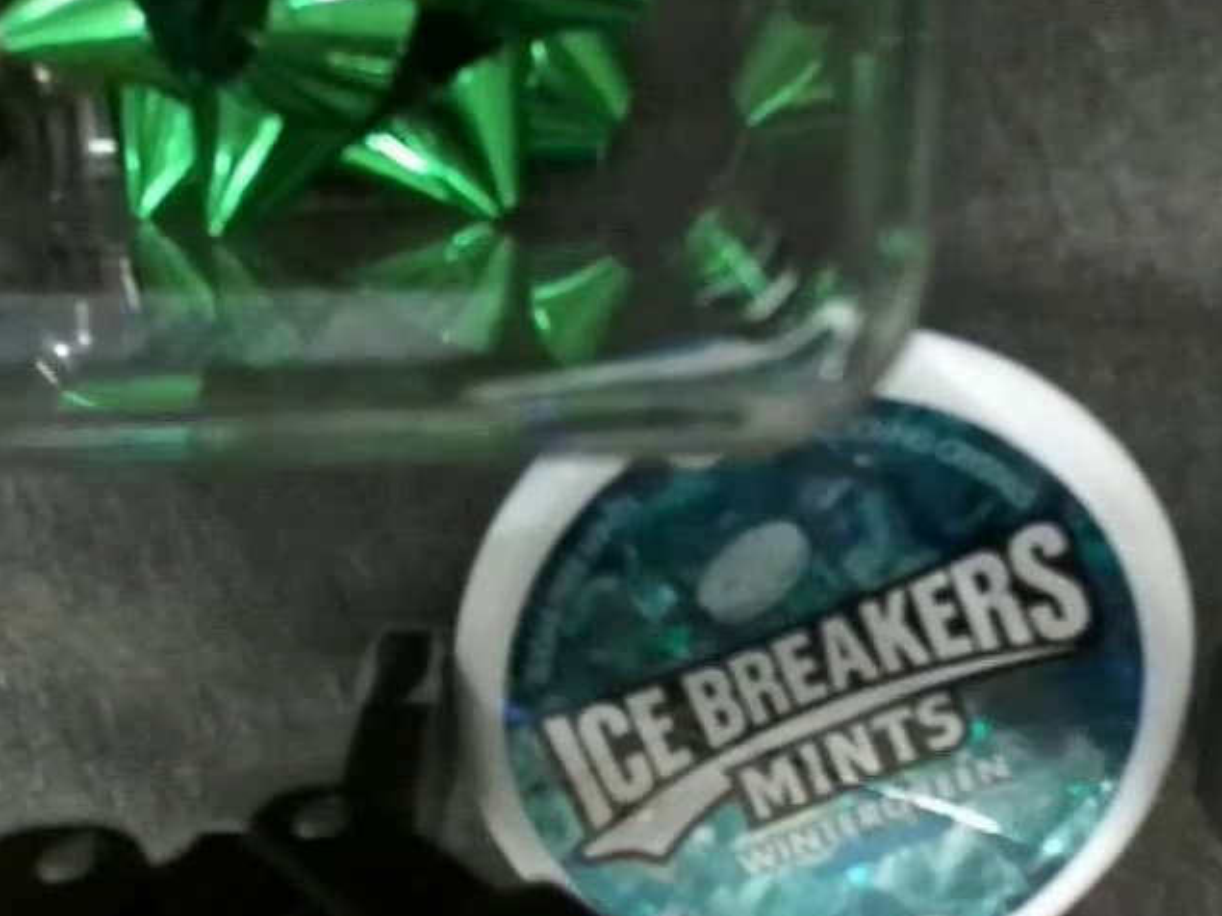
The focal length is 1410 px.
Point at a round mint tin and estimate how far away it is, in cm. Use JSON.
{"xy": [824, 651], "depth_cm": 15.0}
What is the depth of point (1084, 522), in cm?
14.5
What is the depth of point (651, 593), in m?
0.15
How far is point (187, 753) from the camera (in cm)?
17.4
